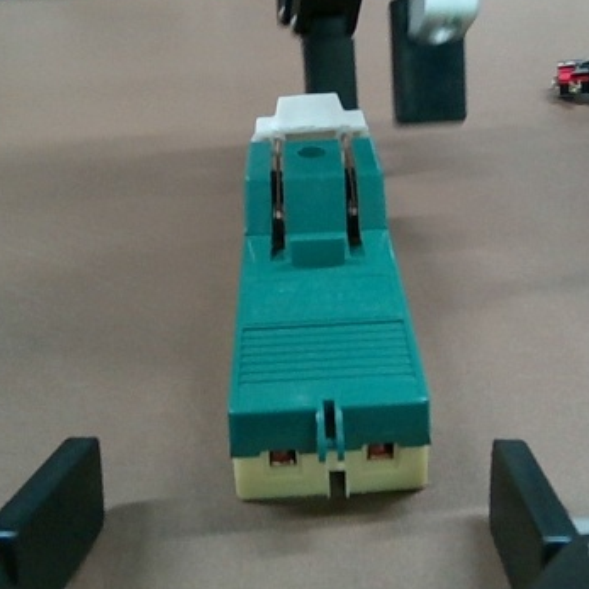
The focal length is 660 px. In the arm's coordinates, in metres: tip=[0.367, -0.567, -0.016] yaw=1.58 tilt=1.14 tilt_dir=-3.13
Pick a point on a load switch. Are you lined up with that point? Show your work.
Load switch: at (323, 326)
Spot straight below the gripper: (295, 478)
Offset right in the picture: about 0.008 m
Offset up in the picture: about 0.014 m
Picture right, in the arm's axes = (cos(yaw), sin(yaw)) = (cos(1.58), sin(1.58)) = (-0.009, 1.000)
Picture up, in the arm's axes = (-sin(yaw), cos(yaw)) = (-1.000, -0.009)
Move = offset right * picture right + offset up * picture up = 0.008 * (-0.009, 1.000) + 0.014 * (-1.000, -0.009) = (-0.014, 0.008) m
Goal = tip + move = (0.367, -0.567) + (-0.014, 0.008) = (0.353, -0.559) m
Length of the move = sqrt((-0.014)^2 + 0.008^2) = 0.016 m
Lined up (within 0.02 m)? 0.016 < 0.02, so yes
